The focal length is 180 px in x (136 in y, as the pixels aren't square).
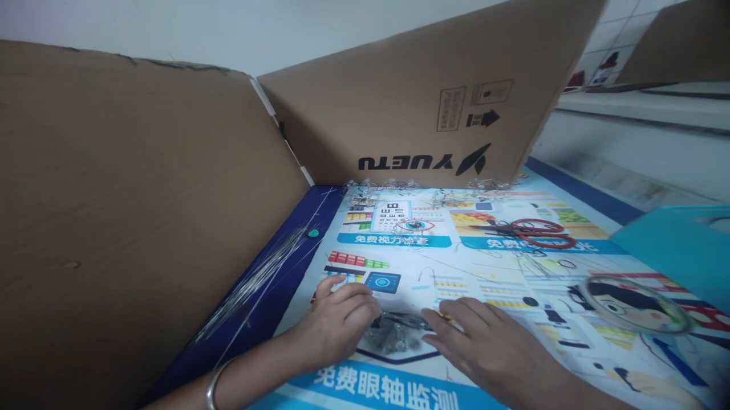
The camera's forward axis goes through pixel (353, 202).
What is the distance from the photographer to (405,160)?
0.54 m

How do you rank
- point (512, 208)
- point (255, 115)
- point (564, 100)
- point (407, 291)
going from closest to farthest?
point (407, 291)
point (512, 208)
point (255, 115)
point (564, 100)

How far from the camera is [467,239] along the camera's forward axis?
378 millimetres

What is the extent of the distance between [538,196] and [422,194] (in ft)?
0.91

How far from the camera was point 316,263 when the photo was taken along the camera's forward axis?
0.38 metres

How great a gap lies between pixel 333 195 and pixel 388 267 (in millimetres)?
390

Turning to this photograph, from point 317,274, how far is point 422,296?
198 mm

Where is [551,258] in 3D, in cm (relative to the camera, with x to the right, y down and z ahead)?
(34.1, 12.8, 31.1)

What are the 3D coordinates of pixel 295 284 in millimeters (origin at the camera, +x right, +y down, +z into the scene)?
(-115, 210, 351)

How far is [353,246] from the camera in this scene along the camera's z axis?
40.8cm

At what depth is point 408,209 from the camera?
50.0cm

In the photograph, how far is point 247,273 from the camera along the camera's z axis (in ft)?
1.28

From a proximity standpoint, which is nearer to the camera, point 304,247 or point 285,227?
point 304,247

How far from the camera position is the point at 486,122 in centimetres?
40.4

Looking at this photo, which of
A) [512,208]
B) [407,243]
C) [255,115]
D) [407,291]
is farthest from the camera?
[255,115]

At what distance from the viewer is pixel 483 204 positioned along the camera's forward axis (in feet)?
1.53

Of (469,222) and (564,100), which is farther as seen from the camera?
(564,100)

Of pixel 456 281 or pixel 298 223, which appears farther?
pixel 298 223

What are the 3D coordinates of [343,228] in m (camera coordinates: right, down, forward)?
(-0.028, 0.088, 0.472)

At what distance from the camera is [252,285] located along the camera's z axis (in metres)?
0.36

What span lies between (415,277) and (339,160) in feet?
1.68

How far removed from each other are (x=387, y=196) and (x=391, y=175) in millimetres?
94

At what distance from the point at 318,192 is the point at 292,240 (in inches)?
11.36
